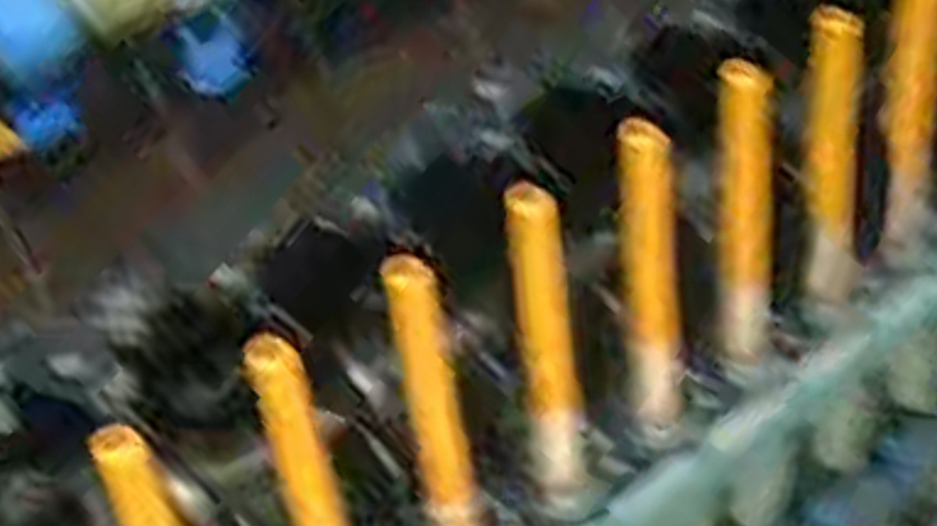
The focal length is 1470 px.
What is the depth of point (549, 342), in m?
0.721
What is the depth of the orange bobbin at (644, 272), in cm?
76.5
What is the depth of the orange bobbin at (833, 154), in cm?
82.3
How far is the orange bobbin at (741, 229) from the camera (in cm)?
79.1
